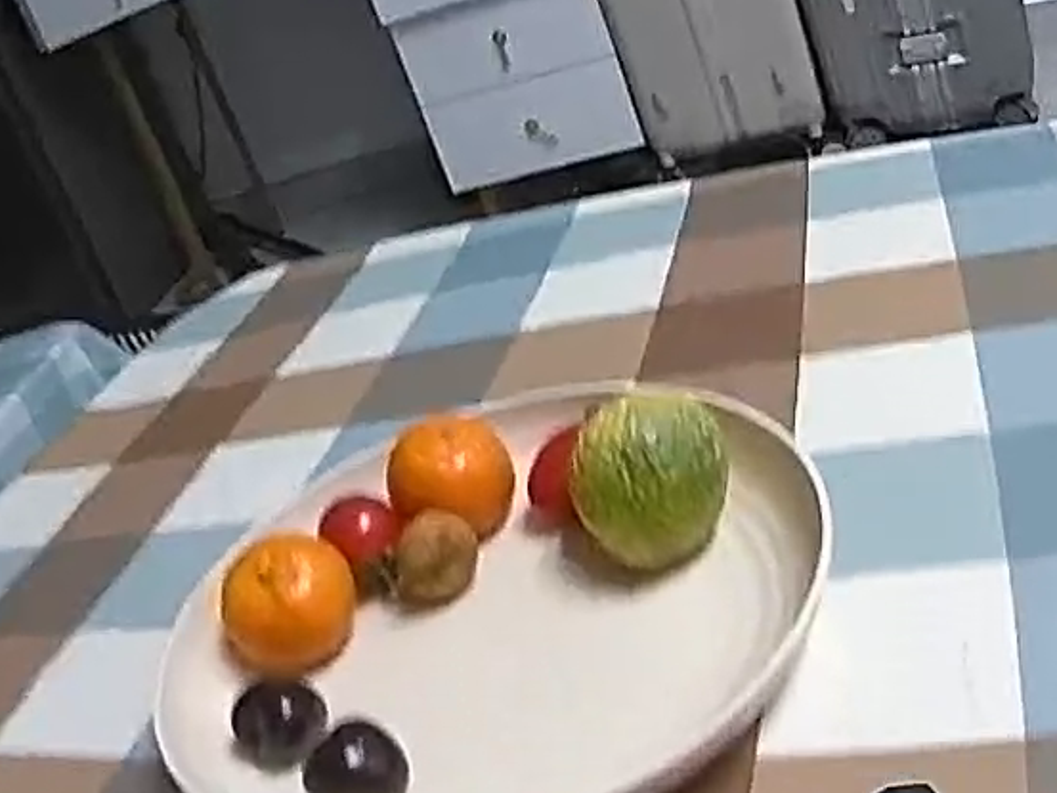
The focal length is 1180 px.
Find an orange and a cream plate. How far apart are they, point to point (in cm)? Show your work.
Orange: pixel (448, 467), depth ≈ 37.7 cm
Cream plate: pixel (564, 690), depth ≈ 31.2 cm
Gap in the image plane ≈ 6.7 cm
Depth gap = 37.7 − 31.2 = 6.5 cm
Straight-line distance = √(gap in the image plane² + depth gap²) = √(6.7² + 6.5²) = 9.3 cm
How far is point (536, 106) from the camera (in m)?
1.887
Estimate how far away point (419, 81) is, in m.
1.915
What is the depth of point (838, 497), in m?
0.339
